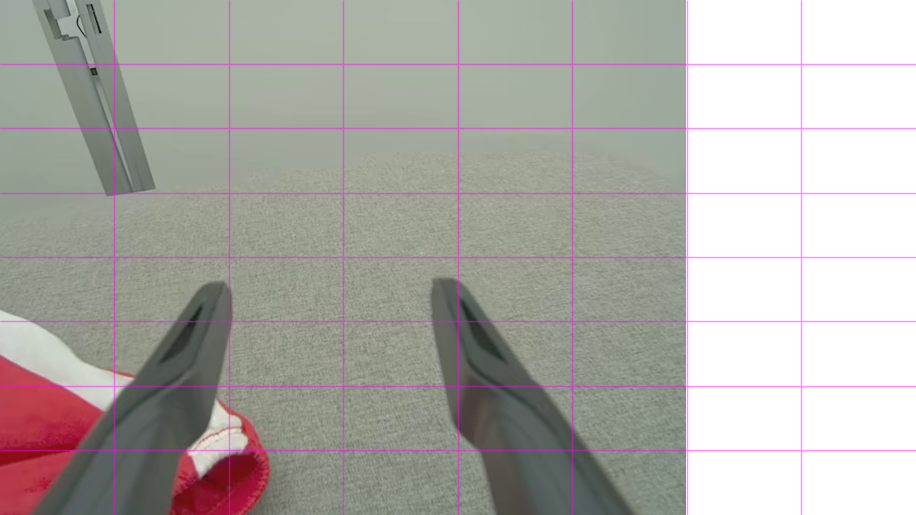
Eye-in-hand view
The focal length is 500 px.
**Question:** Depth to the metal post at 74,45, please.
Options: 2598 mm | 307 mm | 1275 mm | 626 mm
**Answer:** 626 mm

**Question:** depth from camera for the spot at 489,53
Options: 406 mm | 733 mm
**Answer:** 733 mm

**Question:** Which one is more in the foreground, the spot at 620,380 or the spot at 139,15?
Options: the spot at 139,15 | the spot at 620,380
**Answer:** the spot at 620,380

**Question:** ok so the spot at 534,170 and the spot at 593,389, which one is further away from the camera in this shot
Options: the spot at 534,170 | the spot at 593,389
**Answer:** the spot at 534,170

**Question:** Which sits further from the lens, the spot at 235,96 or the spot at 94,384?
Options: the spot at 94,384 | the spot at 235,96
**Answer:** the spot at 235,96

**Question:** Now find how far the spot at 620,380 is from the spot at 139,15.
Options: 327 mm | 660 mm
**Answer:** 660 mm

